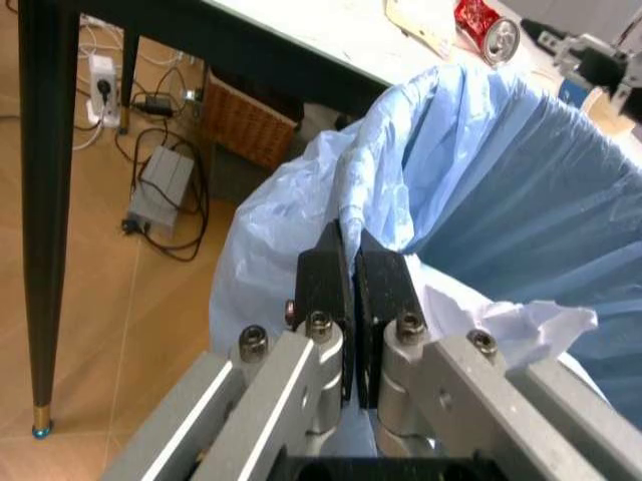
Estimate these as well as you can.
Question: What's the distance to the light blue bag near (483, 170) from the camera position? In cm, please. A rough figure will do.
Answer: 22 cm

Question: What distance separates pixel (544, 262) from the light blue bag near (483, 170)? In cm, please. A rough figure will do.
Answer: 7 cm

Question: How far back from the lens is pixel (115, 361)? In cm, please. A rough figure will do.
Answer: 80 cm

